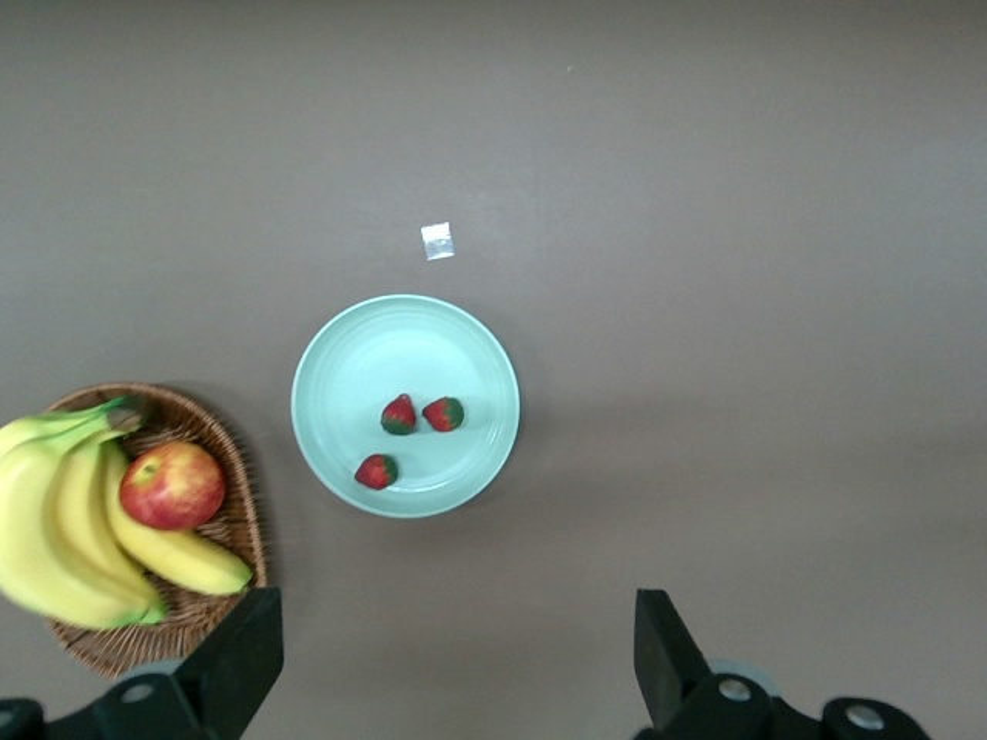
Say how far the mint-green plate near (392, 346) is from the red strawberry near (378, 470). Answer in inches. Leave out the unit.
4.3
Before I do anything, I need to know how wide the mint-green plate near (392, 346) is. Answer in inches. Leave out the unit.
7.8
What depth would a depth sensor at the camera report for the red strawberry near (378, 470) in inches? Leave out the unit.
20.5
